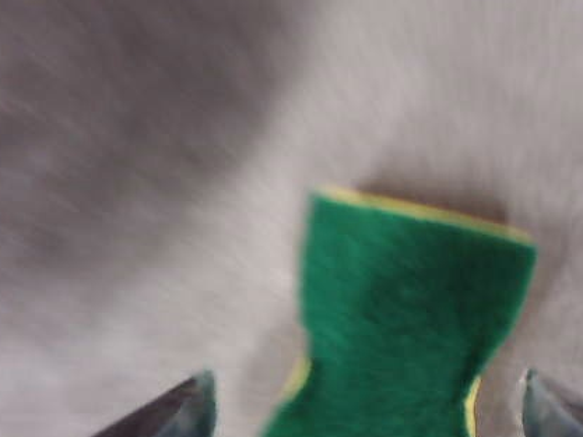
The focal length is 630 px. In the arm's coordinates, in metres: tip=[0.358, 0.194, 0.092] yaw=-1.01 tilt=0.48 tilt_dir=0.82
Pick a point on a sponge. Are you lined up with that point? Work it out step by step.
Sponge: at (394, 401)
Spot straight below the gripper: (389, 372)
Error right in the picture ≈ 0.002 m
Error up in the picture ≈ -0.007 m
Picture right, in the arm's axes = (cos(yaw), sin(yaw)) = (cos(-1.01), sin(-1.01)) = (0.532, -0.847)
Picture up, in the arm's axes = (-sin(yaw), cos(yaw)) = (0.847, 0.532)
Move = error right × picture right + error up × picture up = 0.002 × (0.532, -0.847) + (-0.007) × (0.847, 0.532) = (-0.005, -0.005) m
Target = tip + move = (0.358, 0.194) + (-0.005, -0.005) = (0.353, 0.189) m
Distance to move = √((-0.005)² + (-0.005)²) = 0.007 m
Lined up (within 0.02 m)? 0.007 < 0.02, so yes
